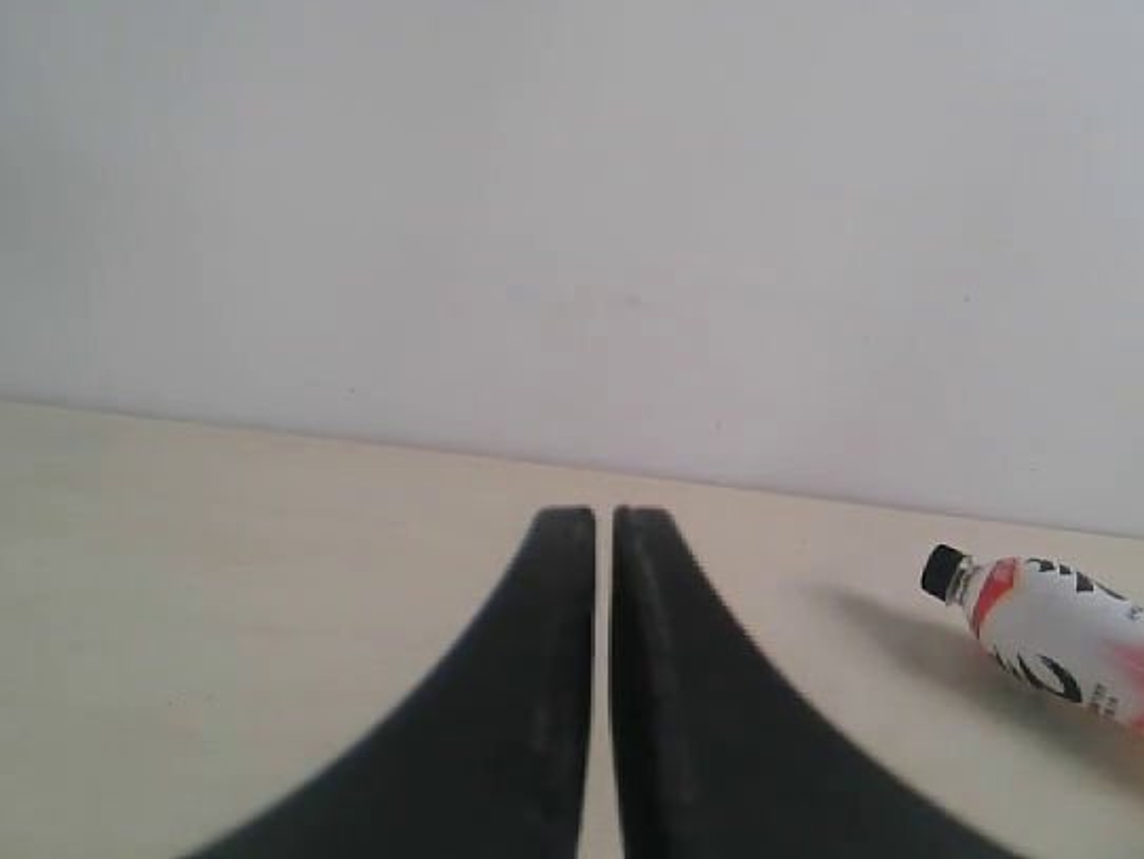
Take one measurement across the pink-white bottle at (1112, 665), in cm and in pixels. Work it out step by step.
Actual size ≈ 5.9 cm
Endpoints: (1092, 709), (1140, 605)
Size in the image = √((1140 - 1092)² + (709 - 605)²) = 115 px
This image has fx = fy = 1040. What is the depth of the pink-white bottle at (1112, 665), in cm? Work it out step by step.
Distance = focal length × actual size / size in the image = 1040 × 5.9 / 115 = 53.4 cm
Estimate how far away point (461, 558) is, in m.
0.58
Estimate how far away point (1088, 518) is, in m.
0.79
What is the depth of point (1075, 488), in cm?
78.2
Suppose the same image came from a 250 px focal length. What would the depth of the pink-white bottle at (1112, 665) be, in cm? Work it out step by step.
Distance = focal length × actual size / size in the image = 250 × 5.9 / 115 = 12.8 cm
